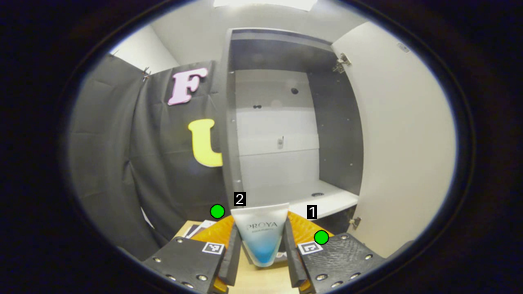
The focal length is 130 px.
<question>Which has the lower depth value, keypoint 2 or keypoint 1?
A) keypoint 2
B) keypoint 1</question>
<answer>B) keypoint 1</answer>
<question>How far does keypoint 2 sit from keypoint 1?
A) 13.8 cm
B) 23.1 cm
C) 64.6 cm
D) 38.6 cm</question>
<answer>C) 64.6 cm</answer>
